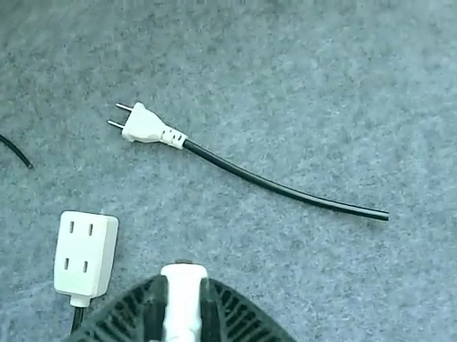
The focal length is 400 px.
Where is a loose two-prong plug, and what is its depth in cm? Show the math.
Pixel: (144, 124)
Edge pixels: (138, 140), (156, 116)
Size in pixels = sqrt((156 - 138)^2 + (140 - 116)^2) = 30 px
True size ≈ 1.9 cm
Depth = focal length * true size / size in pixels = 400 * 1.9 / 30 = 25.3 cm
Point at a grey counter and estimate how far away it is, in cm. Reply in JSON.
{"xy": [364, 108], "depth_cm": 25.2}
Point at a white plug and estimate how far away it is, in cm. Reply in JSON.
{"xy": [182, 300], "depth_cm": 12.3}
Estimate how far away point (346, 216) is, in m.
0.247
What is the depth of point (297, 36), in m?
0.263
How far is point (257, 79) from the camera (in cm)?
26.2
